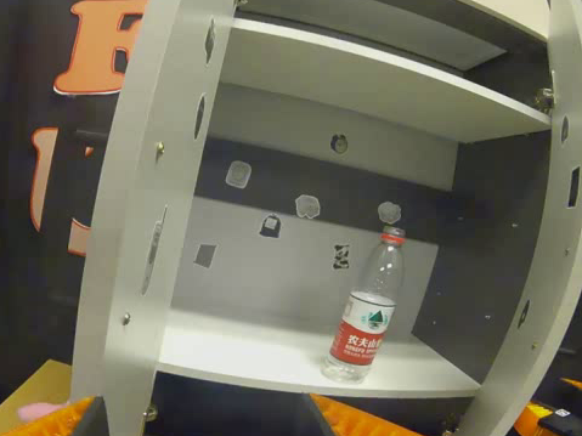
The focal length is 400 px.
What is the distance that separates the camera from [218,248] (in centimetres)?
67.3

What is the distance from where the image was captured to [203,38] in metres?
0.22

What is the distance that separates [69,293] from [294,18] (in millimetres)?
804

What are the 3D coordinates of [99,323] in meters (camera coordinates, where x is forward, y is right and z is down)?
(0.140, -0.077, 0.051)

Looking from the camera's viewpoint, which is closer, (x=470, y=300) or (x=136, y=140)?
(x=136, y=140)

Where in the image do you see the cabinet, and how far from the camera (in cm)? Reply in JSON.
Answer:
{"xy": [372, 86], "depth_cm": 55.2}

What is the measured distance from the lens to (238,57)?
52.1 centimetres

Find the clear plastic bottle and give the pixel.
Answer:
(363, 312)

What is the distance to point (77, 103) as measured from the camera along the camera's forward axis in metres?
0.73

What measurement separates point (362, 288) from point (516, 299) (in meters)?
0.25

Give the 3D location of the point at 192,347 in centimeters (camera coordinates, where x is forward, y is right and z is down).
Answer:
(45.7, -11.8, 18.9)

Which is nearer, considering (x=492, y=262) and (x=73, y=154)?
(x=492, y=262)

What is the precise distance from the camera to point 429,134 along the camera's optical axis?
0.75 metres

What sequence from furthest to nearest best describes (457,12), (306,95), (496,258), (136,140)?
(306,95) → (496,258) → (457,12) → (136,140)

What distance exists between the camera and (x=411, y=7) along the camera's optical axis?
0.50m

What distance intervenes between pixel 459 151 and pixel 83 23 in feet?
2.98

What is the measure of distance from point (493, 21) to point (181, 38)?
0.53 meters

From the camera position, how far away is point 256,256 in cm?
68.7

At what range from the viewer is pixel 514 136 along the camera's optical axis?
57.4cm
